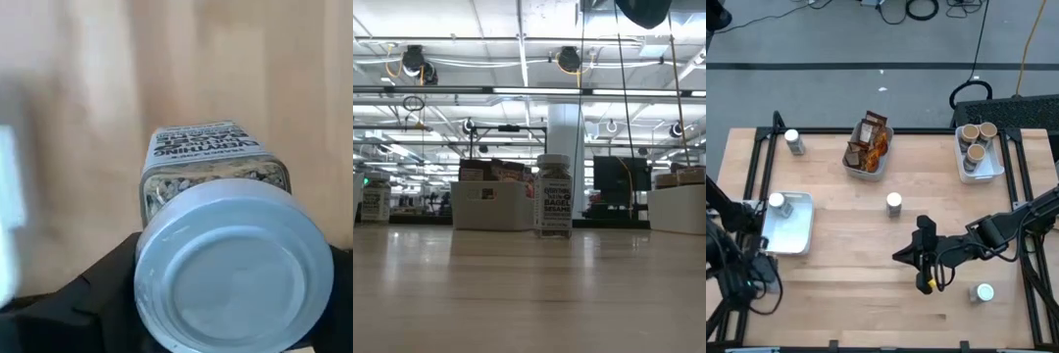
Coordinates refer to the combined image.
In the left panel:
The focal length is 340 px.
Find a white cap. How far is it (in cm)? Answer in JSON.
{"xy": [233, 274], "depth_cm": 7.3}
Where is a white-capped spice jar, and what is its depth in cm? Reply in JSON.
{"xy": [215, 171], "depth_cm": 9.0}
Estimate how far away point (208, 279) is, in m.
0.074
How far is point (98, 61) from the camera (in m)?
0.227
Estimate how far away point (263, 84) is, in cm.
24.4
